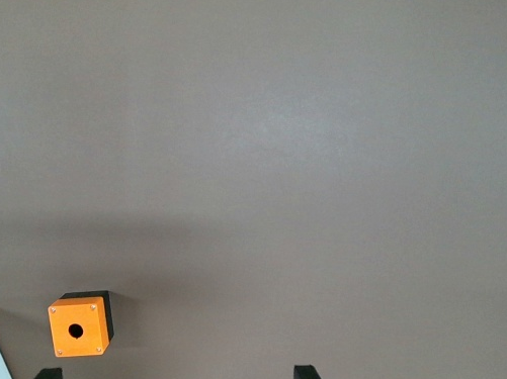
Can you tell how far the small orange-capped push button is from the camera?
55.2 cm
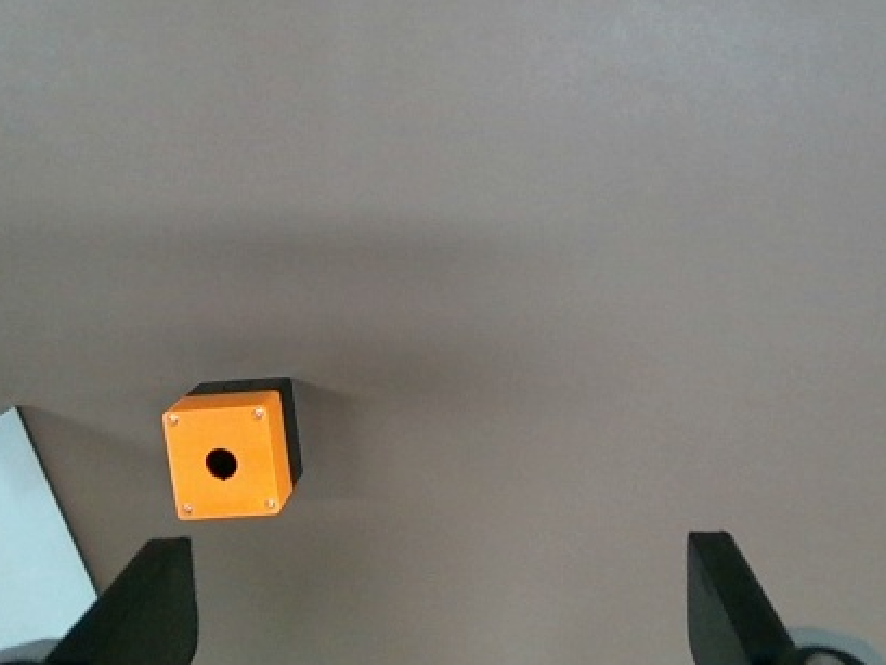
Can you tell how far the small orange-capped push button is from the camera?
55.5 cm
